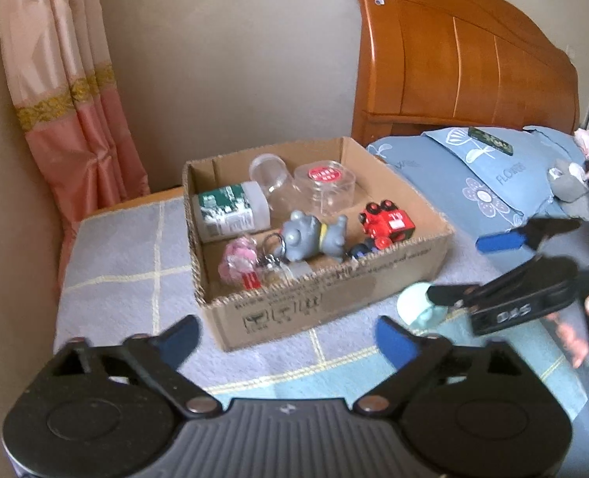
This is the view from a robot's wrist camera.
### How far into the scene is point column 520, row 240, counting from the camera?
21.7 centimeters

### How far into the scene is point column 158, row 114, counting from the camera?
76.8 centimeters

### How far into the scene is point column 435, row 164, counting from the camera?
74.6 centimeters

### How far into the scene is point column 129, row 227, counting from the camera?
36.9 centimeters

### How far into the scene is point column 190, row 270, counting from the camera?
32.3 centimeters

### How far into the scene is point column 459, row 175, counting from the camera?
71.2 centimeters

